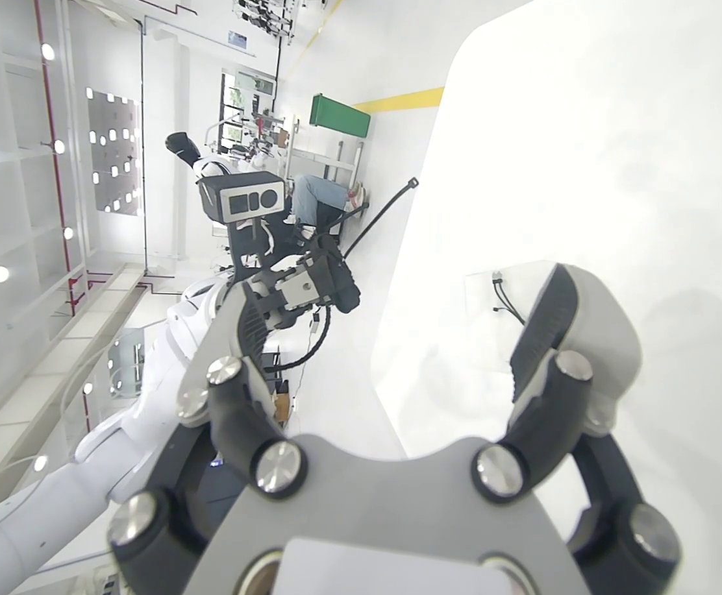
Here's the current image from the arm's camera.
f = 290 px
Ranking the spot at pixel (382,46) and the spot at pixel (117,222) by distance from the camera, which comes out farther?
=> spot at pixel (117,222)
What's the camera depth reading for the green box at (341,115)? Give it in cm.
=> 232
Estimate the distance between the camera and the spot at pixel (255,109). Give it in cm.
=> 569
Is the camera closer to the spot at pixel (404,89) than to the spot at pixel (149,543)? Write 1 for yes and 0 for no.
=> 0
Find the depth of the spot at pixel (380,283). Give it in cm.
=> 212
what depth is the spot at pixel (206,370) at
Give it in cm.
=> 9
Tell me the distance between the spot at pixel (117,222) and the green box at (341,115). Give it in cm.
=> 594
